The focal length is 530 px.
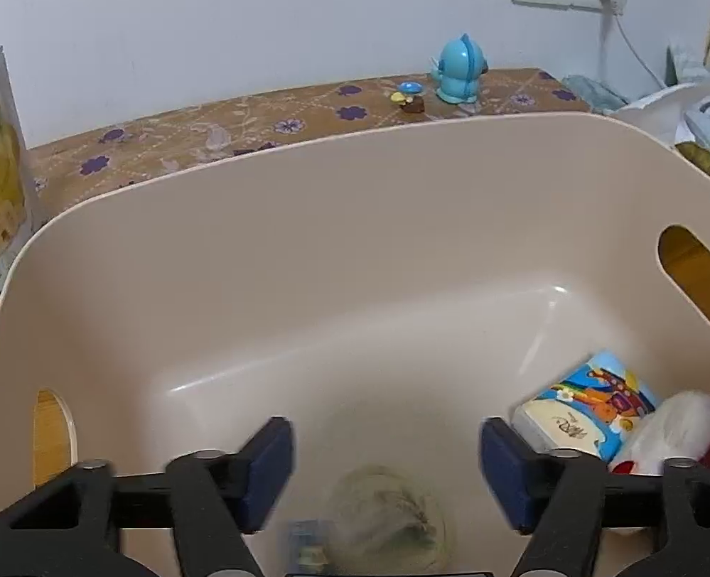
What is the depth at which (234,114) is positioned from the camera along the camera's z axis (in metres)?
0.502

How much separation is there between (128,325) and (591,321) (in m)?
0.256

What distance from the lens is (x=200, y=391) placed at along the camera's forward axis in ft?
0.882

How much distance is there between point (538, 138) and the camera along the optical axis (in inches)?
9.87

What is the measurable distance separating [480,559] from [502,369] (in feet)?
0.355

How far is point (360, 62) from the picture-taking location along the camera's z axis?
54.8cm

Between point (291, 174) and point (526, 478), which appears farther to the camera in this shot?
point (291, 174)

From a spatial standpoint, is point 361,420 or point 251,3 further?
point 251,3

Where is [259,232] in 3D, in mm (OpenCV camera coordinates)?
(-43, -25, 235)

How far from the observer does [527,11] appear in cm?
55.2

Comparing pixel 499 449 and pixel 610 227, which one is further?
pixel 610 227

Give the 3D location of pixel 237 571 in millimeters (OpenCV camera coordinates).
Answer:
(-16, 38, 64)

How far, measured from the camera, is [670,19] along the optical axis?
1.977 feet

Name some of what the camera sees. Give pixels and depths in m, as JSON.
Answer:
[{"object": "beige plastic basket", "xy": [277, 235], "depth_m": 0.240}]

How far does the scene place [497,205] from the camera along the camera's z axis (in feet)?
0.886

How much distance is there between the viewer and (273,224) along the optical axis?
235mm

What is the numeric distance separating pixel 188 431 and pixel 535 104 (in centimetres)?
47.7

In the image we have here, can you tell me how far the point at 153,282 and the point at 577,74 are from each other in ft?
2.074
